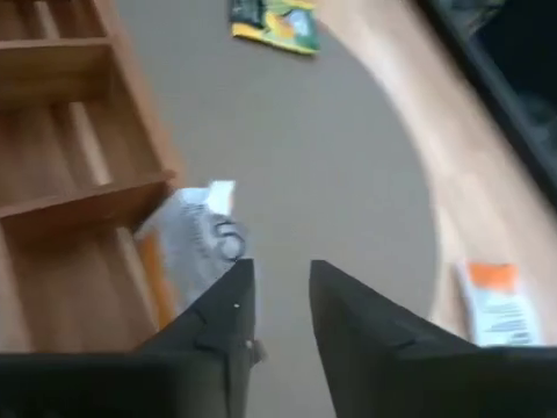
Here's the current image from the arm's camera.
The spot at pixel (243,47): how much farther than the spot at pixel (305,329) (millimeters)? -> 79mm
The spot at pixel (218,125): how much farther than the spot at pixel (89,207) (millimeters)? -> 98mm
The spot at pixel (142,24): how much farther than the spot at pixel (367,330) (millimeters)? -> 185mm
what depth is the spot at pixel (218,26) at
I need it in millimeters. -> 287mm
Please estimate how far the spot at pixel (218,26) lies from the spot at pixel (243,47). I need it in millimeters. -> 25mm
